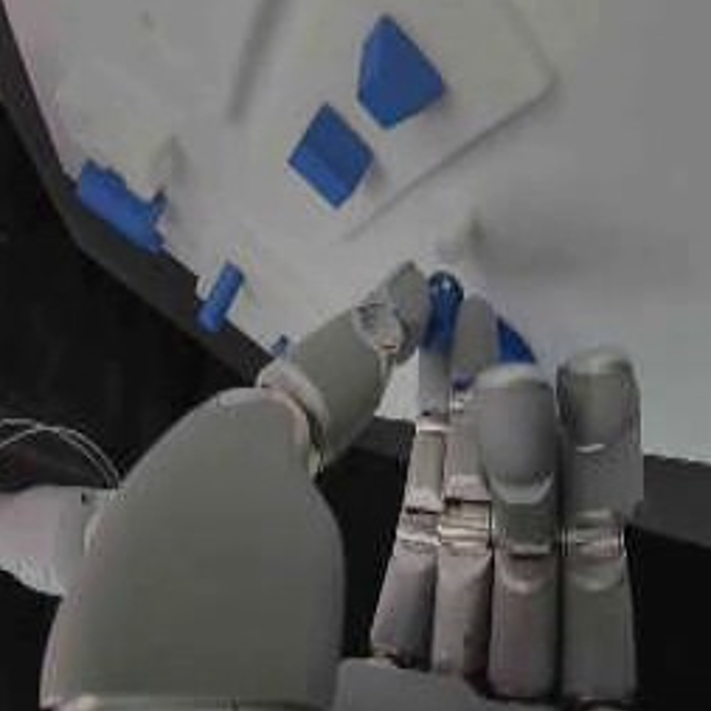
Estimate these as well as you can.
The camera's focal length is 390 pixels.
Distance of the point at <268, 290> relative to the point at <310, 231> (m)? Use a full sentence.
The direct distance between the point at <310, 231> and the point at <268, 290> works out to 0.076 m.

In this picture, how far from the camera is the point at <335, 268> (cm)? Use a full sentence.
The camera is separated from the point at <335, 268> by 20.8 cm.

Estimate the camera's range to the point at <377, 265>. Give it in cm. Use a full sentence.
The point at <377, 265> sits 18.7 cm from the camera.

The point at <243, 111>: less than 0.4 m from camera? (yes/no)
yes

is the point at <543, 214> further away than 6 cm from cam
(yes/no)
yes

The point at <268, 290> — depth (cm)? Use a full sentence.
The distance from the camera to the point at <268, 290> is 25.3 cm.

